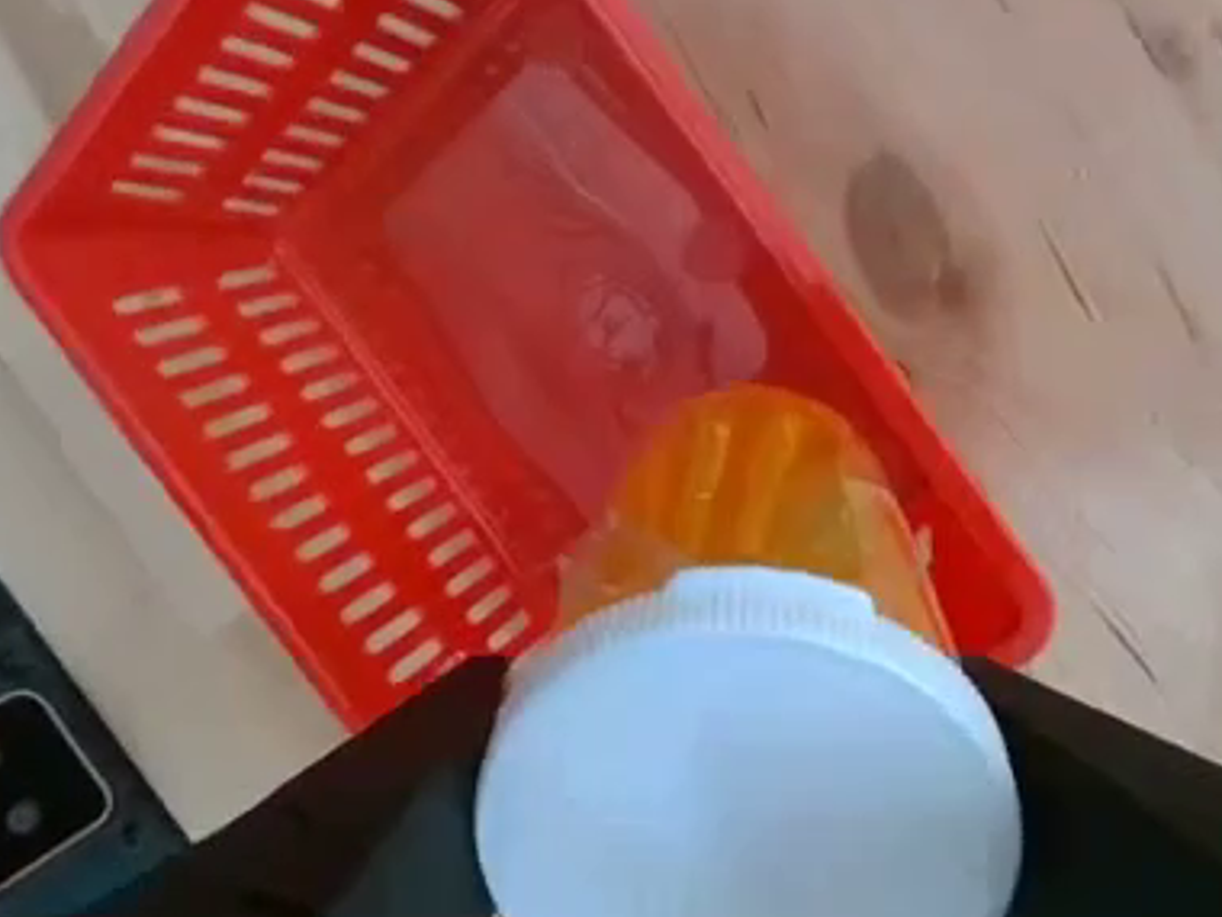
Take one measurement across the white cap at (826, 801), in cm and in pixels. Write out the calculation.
True size ≈ 4.3 cm
Opposite edges: (480, 801), (1014, 801)
Size in the image = 1014 − 480 = 534 px
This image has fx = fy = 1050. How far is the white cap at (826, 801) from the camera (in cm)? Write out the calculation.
Distance = focal length × true size ÷ size in the image = 1050 × 4.3 ÷ 534 = 8.5 cm
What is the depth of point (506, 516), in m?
0.225
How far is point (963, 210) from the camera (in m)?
0.180
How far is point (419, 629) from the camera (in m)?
0.201
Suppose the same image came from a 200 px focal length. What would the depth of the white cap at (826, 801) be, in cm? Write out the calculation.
Distance = focal length × true size ÷ size in the image = 200 × 4.3 ÷ 534 = 1.6 cm
